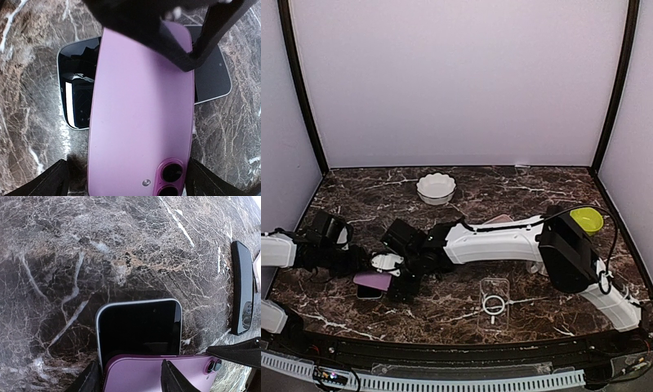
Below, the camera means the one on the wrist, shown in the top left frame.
<question>Check the wrist cam and decide if the hand goes up or down to aim at the purple phone seen at (141, 110).</question>
<answer>It's up.</answer>
<question>How far ahead of your fingertips is the purple phone seen at (141, 110), counting only the way the gripper faces?</question>
<answer>14 mm in the pointing direction.</answer>
